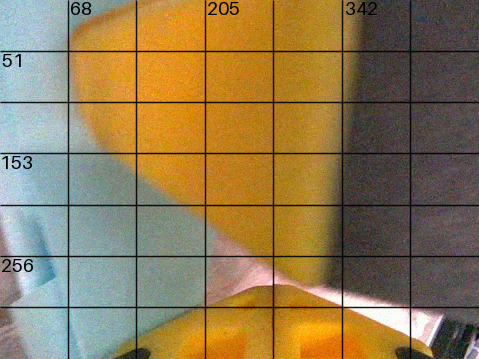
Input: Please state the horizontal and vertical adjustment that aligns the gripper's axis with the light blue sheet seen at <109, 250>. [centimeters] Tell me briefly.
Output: 2.9 cm left and 2.7 cm up in the gripper frame.
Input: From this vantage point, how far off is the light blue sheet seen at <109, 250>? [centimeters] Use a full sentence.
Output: The camera is 7.0 cm from the light blue sheet seen at <109, 250>.
